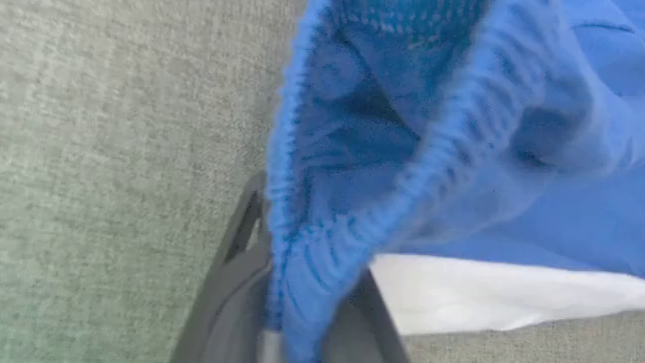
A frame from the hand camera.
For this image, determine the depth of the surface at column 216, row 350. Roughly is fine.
7 cm
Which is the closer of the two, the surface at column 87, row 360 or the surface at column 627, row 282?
the surface at column 87, row 360
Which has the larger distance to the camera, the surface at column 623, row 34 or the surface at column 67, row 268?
the surface at column 623, row 34
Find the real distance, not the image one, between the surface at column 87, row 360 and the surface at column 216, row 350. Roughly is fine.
5 cm
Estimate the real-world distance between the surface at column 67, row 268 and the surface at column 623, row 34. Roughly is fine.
20 cm
